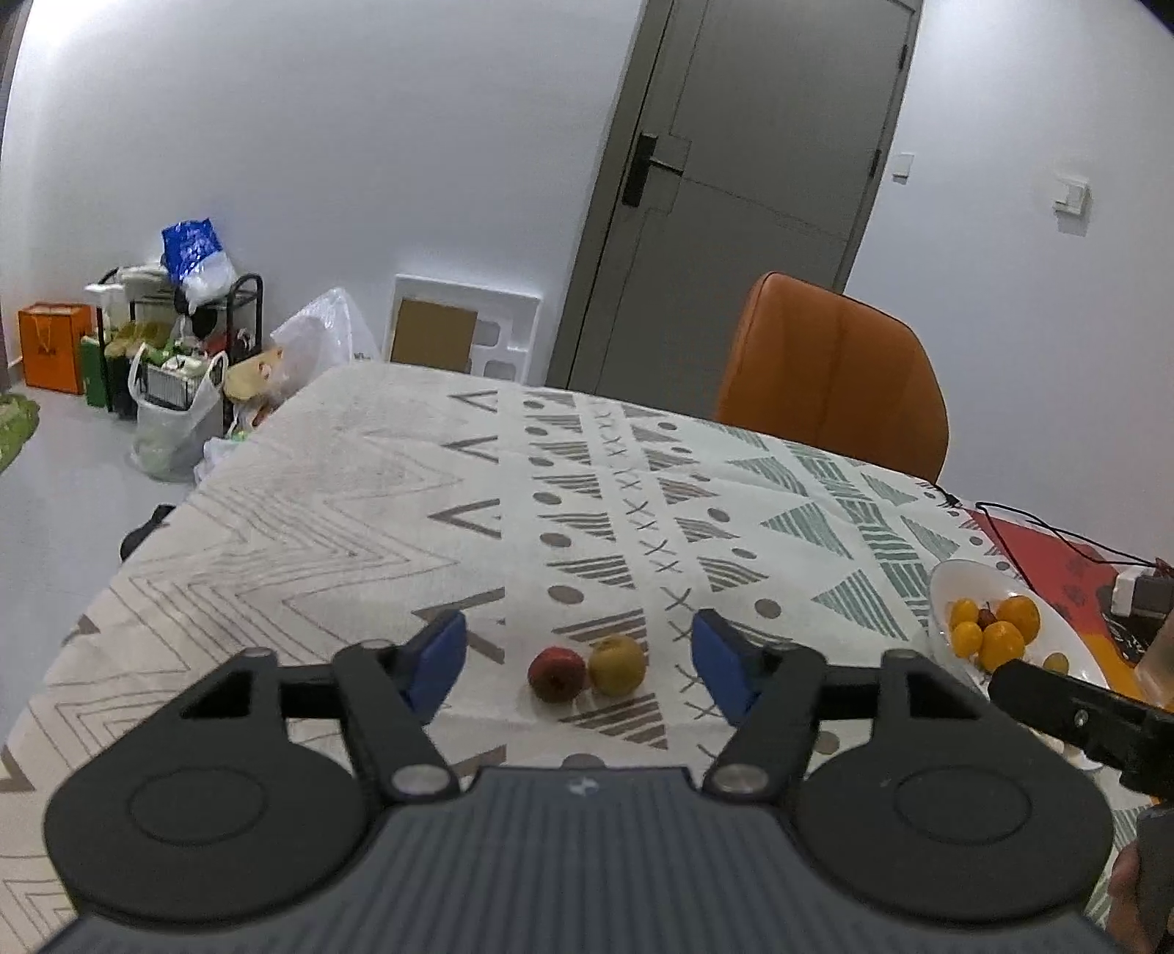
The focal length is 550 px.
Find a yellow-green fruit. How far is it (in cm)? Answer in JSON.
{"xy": [618, 664], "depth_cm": 22.8}
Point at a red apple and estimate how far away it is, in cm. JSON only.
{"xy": [555, 674], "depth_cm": 21.9}
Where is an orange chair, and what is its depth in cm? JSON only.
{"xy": [836, 374], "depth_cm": 80.4}
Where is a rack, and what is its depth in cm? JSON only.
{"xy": [252, 308], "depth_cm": 147.7}
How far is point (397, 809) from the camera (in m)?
0.054
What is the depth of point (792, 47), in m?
1.174
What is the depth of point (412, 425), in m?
0.392
